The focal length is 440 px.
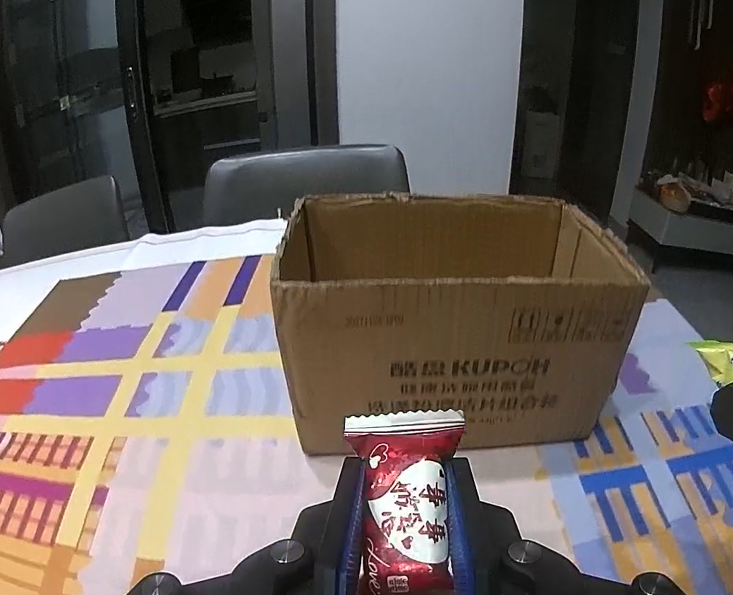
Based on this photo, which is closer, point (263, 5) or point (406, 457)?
point (406, 457)

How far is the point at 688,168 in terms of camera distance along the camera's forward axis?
200.0cm

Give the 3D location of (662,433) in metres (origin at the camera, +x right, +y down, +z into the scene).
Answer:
(0.260, 0.112, 0.303)

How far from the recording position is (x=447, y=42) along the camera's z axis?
3.952ft

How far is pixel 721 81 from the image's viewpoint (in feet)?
5.489

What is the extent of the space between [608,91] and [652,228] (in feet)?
3.769

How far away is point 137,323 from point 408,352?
0.392 meters

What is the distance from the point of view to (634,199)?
216.4 centimetres

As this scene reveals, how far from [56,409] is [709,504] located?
0.622 m

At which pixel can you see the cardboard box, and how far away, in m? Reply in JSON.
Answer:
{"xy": [460, 332], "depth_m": 0.246}

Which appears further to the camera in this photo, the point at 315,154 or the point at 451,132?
the point at 451,132

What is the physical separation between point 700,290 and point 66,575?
269.5 cm

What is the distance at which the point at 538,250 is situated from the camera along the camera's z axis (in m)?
0.372

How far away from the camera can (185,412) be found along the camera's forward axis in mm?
359

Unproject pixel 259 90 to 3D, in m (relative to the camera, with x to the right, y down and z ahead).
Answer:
(-0.419, -0.809, 1.515)

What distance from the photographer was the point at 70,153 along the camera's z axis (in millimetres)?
1432

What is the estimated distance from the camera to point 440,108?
132.5 centimetres

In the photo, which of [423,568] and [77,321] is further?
[77,321]

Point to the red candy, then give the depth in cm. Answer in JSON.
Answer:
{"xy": [407, 531], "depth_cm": 9.2}
